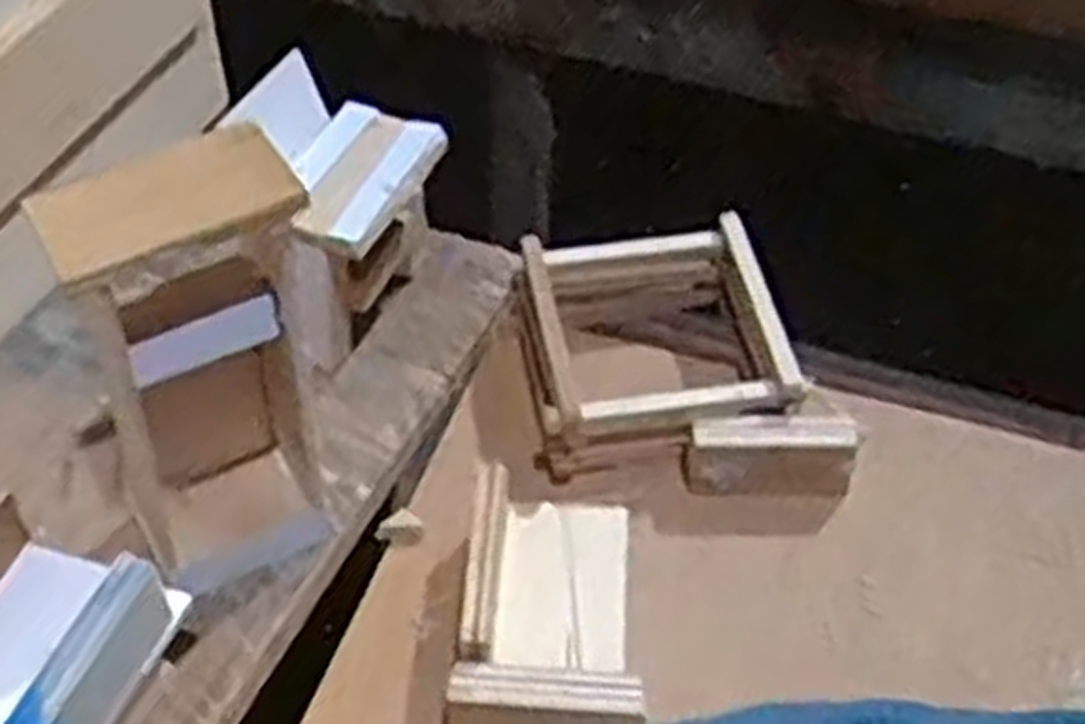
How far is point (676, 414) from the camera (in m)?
0.62
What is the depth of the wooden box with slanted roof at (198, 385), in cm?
55.6
